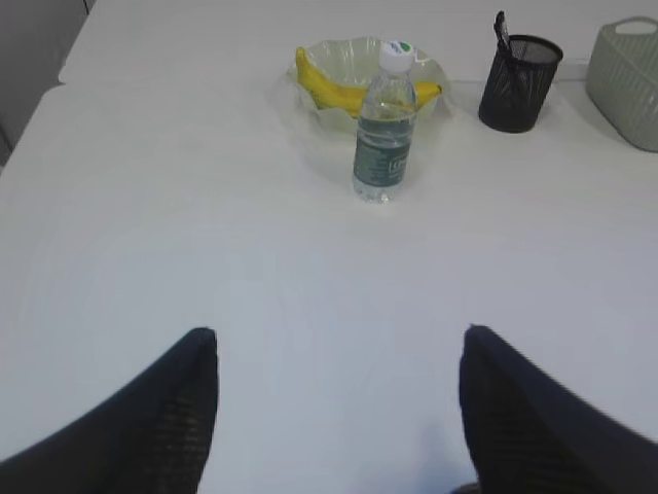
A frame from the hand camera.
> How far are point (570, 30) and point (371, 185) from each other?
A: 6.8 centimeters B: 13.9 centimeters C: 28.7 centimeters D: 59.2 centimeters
D
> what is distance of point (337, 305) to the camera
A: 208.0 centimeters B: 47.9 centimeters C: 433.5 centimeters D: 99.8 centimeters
B
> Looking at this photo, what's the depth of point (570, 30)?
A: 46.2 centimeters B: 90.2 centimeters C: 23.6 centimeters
B
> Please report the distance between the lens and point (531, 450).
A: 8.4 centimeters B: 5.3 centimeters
A
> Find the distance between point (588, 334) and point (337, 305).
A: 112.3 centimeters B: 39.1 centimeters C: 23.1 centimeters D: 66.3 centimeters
C
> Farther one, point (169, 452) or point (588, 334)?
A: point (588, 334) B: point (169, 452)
A
